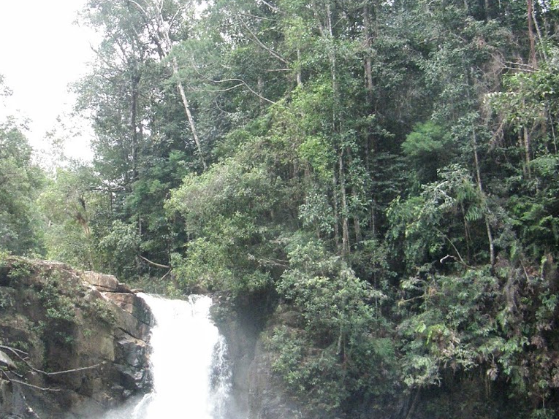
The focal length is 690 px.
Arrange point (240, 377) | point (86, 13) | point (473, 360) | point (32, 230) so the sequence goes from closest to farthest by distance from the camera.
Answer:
point (473, 360), point (240, 377), point (32, 230), point (86, 13)

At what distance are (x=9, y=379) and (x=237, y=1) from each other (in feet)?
64.6

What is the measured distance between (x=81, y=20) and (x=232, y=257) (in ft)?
69.4

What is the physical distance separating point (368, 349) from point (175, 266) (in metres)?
11.2

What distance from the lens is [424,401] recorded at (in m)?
22.0

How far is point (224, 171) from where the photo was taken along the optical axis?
24202 mm

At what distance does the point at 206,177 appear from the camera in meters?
24.8

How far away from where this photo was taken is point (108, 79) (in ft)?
122

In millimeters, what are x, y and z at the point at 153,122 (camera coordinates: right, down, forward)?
(-6927, -4774, 36706)

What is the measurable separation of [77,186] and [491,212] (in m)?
22.0

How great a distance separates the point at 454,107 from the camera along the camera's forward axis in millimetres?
23180

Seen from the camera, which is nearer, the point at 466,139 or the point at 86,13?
the point at 466,139

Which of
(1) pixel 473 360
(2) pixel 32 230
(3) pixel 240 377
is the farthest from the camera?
(2) pixel 32 230

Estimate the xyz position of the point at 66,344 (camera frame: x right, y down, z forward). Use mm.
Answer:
(-6704, 4252, 21230)

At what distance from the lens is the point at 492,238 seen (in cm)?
2162

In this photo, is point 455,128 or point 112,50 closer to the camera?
point 455,128

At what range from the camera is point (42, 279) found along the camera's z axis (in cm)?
2113

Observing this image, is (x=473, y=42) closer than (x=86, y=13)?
Yes

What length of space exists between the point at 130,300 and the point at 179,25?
20.3 meters

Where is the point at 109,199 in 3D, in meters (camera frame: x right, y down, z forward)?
(-9.29, -0.55, 36.71)

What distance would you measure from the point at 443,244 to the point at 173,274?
40.8 ft

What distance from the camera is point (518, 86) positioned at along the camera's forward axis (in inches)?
815

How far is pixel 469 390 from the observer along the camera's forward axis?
70.3 ft
